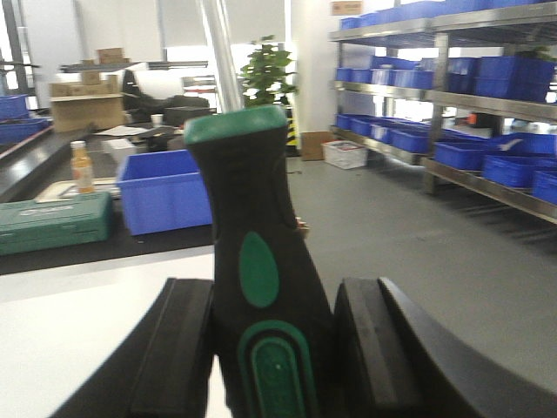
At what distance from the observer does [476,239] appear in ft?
9.331

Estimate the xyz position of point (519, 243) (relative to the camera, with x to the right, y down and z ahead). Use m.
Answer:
(1.519, 0.302, 2.743)

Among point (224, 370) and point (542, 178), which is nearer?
point (224, 370)

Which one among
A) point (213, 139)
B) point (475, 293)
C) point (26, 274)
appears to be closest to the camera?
point (213, 139)

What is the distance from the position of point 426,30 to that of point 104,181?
2.588 meters

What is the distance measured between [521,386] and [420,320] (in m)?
0.023

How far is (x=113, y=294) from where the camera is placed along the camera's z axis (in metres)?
1.037

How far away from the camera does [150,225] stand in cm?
125.8

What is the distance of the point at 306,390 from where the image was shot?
96 millimetres

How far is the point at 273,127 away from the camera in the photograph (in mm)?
101

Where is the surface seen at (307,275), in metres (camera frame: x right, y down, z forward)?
(0.007, 0.019, 0.100)

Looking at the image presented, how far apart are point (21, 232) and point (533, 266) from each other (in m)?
2.509

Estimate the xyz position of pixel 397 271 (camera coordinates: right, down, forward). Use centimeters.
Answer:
(68.4, 43.5, 248.1)

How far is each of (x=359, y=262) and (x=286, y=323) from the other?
258.1 cm

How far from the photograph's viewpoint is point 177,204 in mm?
1256

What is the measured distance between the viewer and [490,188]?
281.2 centimetres

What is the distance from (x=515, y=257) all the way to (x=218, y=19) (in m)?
2.838

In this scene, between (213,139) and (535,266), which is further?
(535,266)

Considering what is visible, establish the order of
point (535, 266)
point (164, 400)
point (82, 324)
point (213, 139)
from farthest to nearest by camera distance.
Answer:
point (535, 266)
point (82, 324)
point (213, 139)
point (164, 400)

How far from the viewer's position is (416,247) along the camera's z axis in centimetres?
276.1

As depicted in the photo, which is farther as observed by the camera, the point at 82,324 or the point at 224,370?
the point at 82,324

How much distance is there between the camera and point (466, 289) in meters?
2.269

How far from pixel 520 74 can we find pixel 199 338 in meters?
3.579
